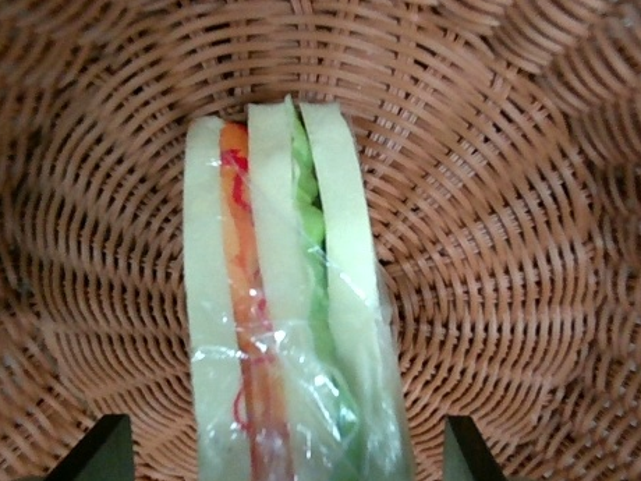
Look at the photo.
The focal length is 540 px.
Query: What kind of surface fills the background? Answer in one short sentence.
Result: It is the inside of a brown woven wicker basket.
Query: Fingertips to the sandwich at (289,368): how far?
Result: around 4.2 centimeters
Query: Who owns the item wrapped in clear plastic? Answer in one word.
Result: Unknown
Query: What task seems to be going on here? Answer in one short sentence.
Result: A gripper seems to be picking up or putting down a wrapped sandwich.
